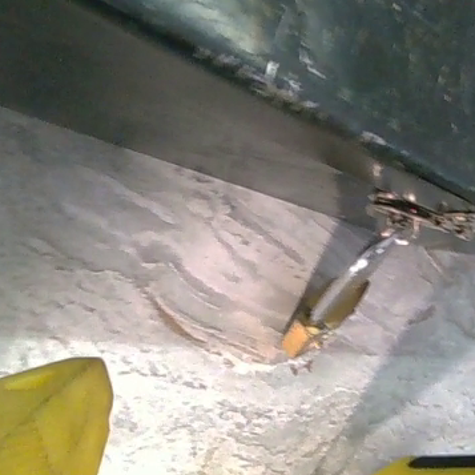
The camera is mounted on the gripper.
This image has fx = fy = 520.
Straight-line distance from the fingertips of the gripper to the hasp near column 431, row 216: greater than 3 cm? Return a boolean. true
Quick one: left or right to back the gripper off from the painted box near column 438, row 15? left
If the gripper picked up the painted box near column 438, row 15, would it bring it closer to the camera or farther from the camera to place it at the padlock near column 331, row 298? farther
